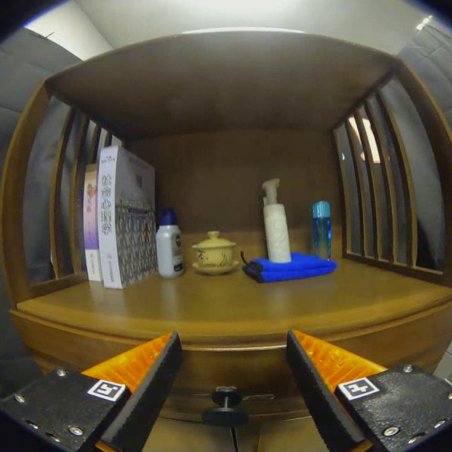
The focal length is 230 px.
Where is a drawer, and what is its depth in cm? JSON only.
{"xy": [226, 386], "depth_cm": 14.8}
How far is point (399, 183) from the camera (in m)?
0.281
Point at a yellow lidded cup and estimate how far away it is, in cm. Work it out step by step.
Position in the image: (214, 252)
Endpoints: (193, 249), (232, 249)
Span in the image = 232 - 193 = 39 px
Physical span ~ 6.7 cm
Distance from the camera = focal length * physical span / span in the image = 230 * 6.7 / 39 = 39.5 cm
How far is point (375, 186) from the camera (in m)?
0.342
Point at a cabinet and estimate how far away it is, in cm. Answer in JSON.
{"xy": [59, 337], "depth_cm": 15.5}
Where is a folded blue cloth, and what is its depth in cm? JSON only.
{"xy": [293, 267], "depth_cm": 34.0}
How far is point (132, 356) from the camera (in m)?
0.105
